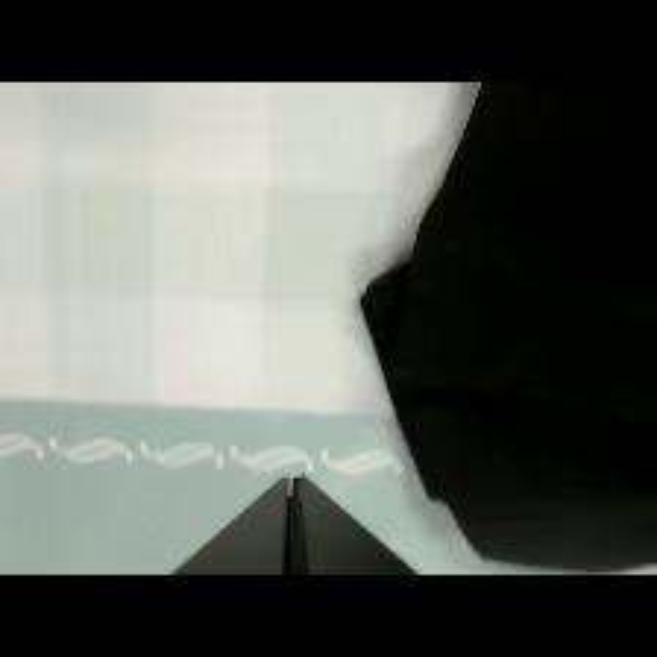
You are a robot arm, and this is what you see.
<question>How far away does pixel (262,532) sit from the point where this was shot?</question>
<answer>15.1 cm from the camera.</answer>
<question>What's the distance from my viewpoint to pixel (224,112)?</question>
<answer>Looks like 24.3 cm.</answer>
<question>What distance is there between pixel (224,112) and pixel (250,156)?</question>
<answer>My estimate is 1.8 cm.</answer>
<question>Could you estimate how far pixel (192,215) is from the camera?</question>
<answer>The camera is 25.3 cm from pixel (192,215).</answer>
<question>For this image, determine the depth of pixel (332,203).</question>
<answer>Depth: 25.2 cm.</answer>
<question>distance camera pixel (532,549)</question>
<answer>Close to 28.2 cm.</answer>
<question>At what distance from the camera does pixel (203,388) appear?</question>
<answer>It's about 27.2 cm away.</answer>
